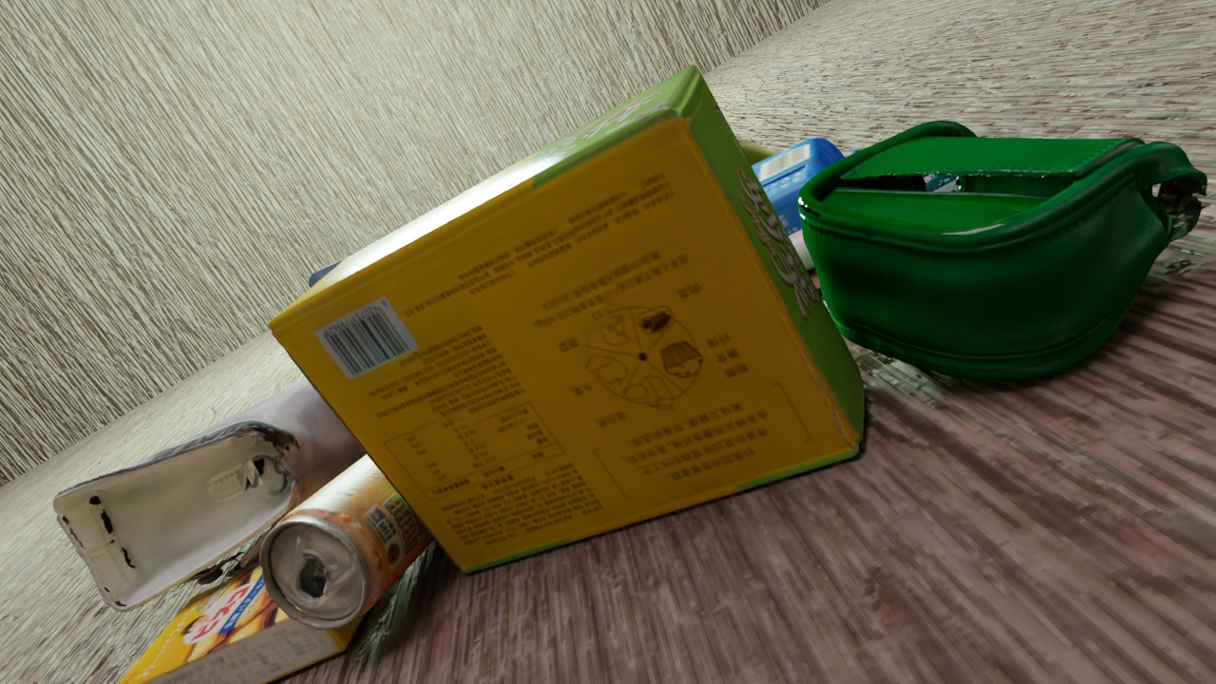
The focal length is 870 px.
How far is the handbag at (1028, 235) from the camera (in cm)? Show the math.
Opposite edges: (799, 192), (1194, 228)
Real size ≈ 16.5 cm
Size in the image = √((1194 − 799)² + (228 − 192)²) = 397 px
Depth = focal length × real size / size in the image = 870 × 16.5 / 397 = 36.2 cm
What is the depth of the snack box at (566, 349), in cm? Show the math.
Opposite edges: (382, 473), (792, 247)
Real size ≈ 20.6 cm
Size in the image = √((792 − 382)² + (473 − 247)²) = 468 px
Depth = focal length × real size / size in the image = 870 × 20.6 / 468 = 38.3 cm
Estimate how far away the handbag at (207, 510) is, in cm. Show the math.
Opposite edges: (81, 558), (345, 426)
Real size ≈ 20.1 cm
Size in the image = √((345 − 81)² + (558 − 426)²) = 295 px
Depth = focal length × real size / size in the image = 870 × 20.1 / 295 = 59.3 cm
